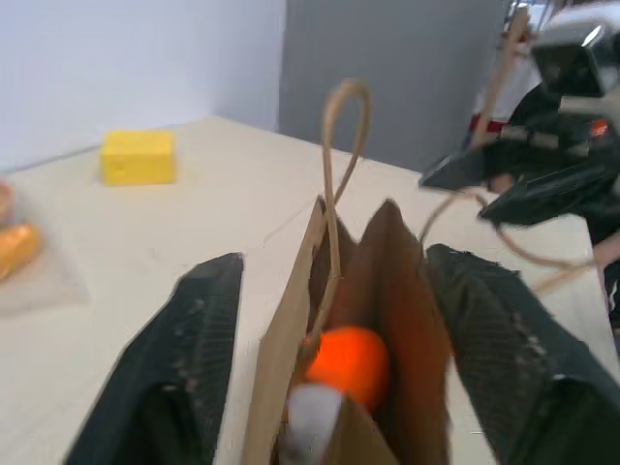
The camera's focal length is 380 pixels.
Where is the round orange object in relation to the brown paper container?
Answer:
The round orange object is inside the brown paper container.
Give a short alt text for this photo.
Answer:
Robot grippers around an open paper bag
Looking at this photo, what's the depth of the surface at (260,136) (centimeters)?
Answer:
From the lens, the surface at (260,136) is about 78.2 cm away.
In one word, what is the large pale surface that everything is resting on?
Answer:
Table
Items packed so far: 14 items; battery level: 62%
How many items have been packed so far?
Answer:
So far, 14 items have been packed.
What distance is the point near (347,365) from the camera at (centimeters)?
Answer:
The point near (347,365) appears at a camera distance of 21.8 cm.
